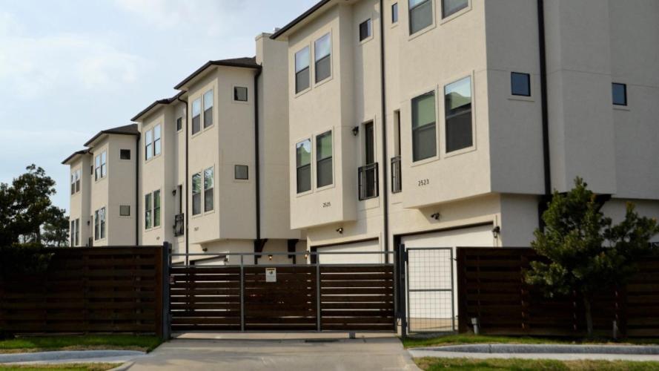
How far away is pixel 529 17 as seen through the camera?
1964 cm

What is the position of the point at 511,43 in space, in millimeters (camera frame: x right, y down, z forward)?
(3956, -3092, 19484)

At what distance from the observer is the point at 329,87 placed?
26.0 m

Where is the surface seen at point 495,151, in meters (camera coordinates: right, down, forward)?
(3.51, -0.71, 18.92)

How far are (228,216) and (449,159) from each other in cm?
1322

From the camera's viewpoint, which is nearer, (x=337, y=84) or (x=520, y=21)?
(x=520, y=21)

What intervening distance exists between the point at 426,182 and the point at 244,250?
1290 centimetres

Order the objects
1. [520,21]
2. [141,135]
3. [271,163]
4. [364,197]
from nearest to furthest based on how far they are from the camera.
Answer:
[520,21]
[364,197]
[271,163]
[141,135]

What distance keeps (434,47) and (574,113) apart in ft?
12.2

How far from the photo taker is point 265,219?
3139cm

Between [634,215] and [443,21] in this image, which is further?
[443,21]

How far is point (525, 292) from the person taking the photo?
1722 cm

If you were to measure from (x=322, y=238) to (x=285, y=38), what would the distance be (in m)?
6.75

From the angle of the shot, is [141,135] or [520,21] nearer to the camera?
[520,21]

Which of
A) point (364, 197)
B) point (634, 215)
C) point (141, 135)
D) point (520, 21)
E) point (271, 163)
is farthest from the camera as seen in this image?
point (141, 135)

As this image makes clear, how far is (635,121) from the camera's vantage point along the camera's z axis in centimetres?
2055

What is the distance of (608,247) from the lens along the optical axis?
54.1ft

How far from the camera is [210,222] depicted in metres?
32.7

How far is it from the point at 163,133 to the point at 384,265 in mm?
22692

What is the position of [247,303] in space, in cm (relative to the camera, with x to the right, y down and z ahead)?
(-168, 243, 1847)

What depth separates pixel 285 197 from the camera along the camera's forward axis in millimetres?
31766

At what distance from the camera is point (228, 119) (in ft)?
105

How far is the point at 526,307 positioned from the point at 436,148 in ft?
16.0
